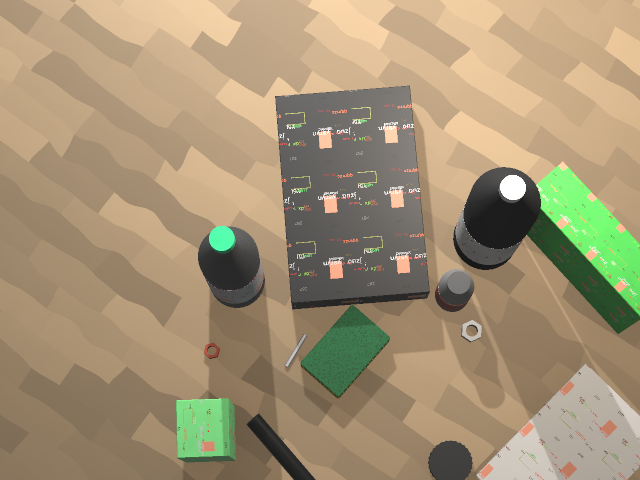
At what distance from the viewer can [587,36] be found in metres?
2.084

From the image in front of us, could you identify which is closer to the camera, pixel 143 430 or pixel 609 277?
pixel 609 277

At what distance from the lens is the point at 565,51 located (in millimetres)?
2080

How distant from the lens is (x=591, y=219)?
1.874 m

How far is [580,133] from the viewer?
80.99 inches

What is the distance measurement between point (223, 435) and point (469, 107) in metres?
0.585

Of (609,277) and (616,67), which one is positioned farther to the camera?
(616,67)

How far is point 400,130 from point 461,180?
11.8cm

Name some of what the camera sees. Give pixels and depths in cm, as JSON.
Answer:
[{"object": "bottle", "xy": [454, 290], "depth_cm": 191.0}]

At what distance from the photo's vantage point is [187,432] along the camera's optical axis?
185.2 cm

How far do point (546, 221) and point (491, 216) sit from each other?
15.2 cm

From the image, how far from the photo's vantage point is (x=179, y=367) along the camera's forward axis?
1.997 meters

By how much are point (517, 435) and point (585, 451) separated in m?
0.092

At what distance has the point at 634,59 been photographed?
2077 millimetres

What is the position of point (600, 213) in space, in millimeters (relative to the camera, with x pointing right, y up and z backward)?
(357, 34, -1875)

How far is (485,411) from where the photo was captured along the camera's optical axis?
6.509 feet

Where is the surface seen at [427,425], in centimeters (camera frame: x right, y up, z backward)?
(14.5, -25.0, -198.1)

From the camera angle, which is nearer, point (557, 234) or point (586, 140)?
point (557, 234)
